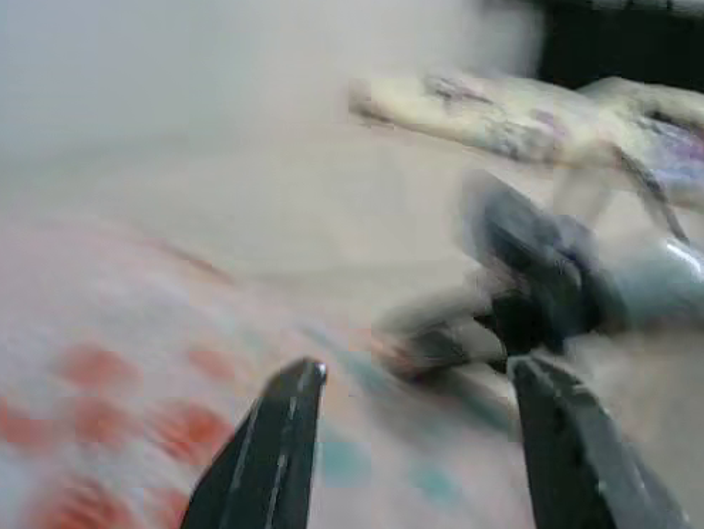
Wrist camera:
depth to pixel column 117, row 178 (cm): 95.4
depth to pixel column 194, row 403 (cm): 33.8
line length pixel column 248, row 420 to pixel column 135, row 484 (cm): 22.8
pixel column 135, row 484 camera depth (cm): 28.0
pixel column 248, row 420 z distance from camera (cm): 8.6
